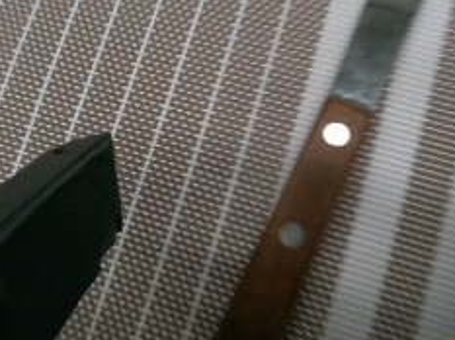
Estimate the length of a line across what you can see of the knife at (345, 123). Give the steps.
Real span: about 1.2 cm
Edge pixels: (321, 112), (365, 132)
Span in the image = sqrt((365 - 321)^2 + (132 - 112)^2) = 48 px
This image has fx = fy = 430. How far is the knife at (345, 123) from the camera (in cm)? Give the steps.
Depth = focal length * real span / span in the image = 430 * 1.2 / 48 = 10.8 cm
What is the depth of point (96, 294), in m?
0.115
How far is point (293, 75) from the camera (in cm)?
12.0
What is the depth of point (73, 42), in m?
0.128
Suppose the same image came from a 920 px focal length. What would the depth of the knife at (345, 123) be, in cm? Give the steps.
Depth = focal length * real span / span in the image = 920 * 1.2 / 48 = 23.0 cm
